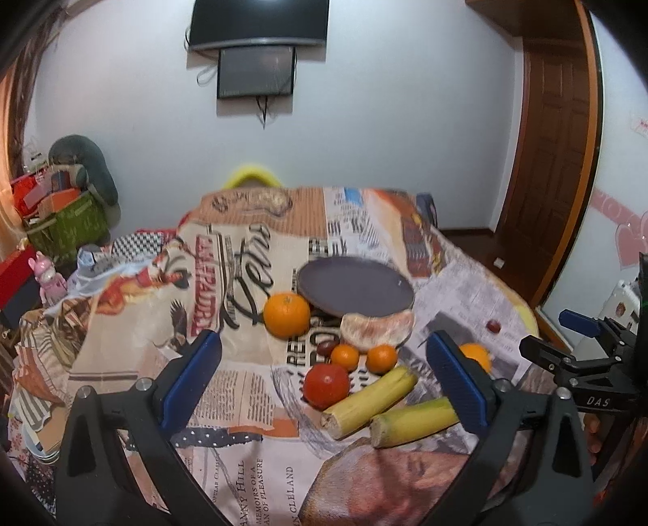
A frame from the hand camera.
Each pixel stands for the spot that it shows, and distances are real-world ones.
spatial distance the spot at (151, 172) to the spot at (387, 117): 1.43 m
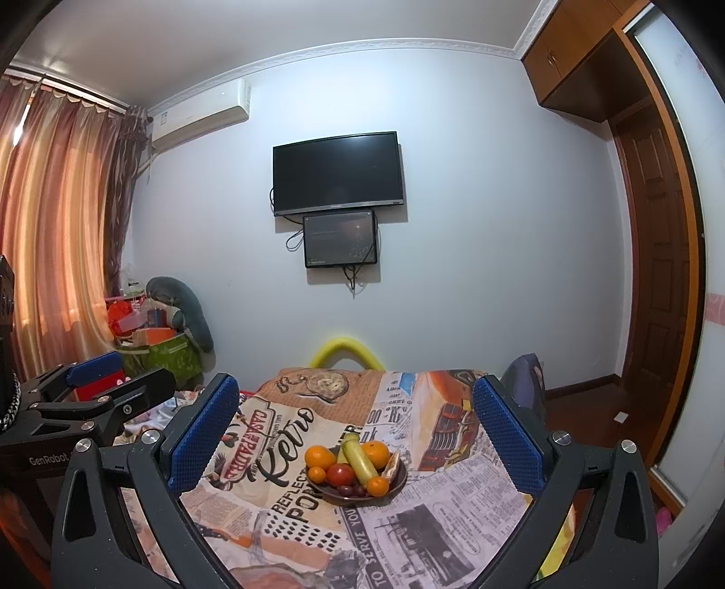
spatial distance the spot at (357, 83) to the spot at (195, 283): 1.68 m
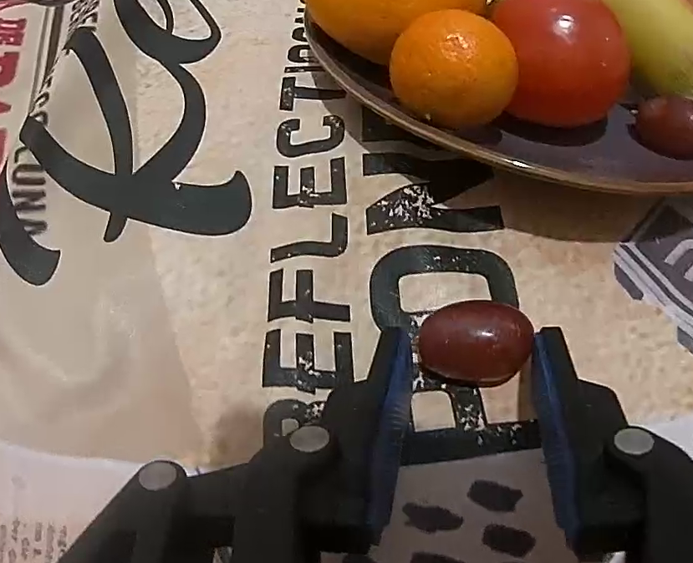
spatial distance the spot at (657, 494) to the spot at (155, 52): 0.21 m
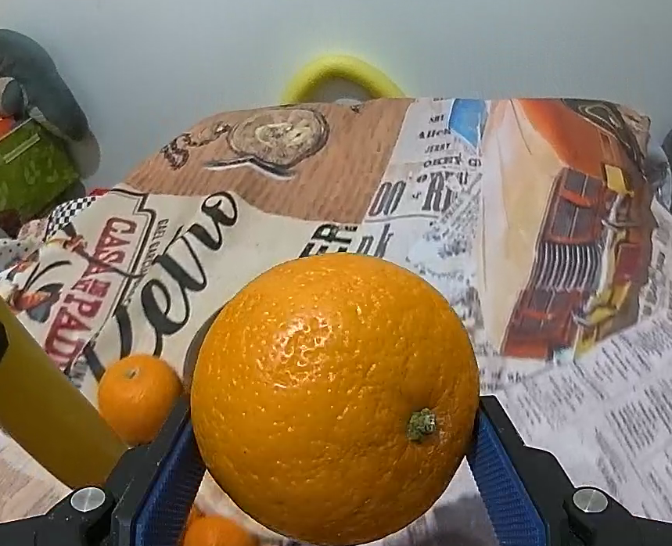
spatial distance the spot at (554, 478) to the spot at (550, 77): 1.36 m
